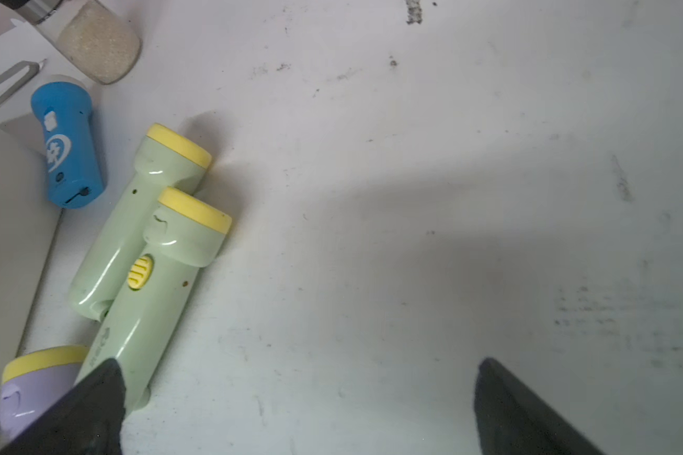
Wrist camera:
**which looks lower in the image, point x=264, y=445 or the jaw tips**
point x=264, y=445

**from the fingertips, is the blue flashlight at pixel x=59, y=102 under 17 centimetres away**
no

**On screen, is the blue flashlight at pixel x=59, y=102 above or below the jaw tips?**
above

